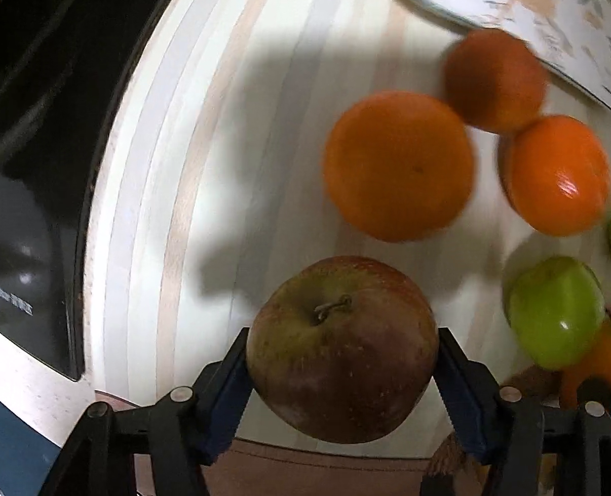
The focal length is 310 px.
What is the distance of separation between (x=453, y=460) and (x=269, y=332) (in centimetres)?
14.4

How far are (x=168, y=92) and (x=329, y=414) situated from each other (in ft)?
0.505

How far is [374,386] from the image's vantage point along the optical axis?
0.075 m

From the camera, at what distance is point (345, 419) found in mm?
77

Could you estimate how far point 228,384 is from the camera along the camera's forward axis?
8.3 cm

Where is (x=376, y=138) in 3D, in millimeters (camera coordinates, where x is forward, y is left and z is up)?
(94, -22, 35)

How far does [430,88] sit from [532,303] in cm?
11.5

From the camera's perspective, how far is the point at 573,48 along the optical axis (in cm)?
11.4

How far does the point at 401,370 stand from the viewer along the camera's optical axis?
0.077m

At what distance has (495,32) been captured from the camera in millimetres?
95

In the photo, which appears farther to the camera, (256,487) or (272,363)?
(256,487)

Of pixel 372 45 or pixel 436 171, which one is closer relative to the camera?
pixel 436 171

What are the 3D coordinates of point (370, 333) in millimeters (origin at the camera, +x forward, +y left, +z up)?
(78, -17, -22)

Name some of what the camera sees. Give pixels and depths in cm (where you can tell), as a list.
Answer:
- red-green apple [341,347]: 7.7 cm
- striped mat [240,160]: 13.1 cm
- black appliance [12,160]

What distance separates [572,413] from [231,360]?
0.107m

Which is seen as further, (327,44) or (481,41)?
(327,44)

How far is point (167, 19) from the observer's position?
12.9cm

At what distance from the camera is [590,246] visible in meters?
0.127
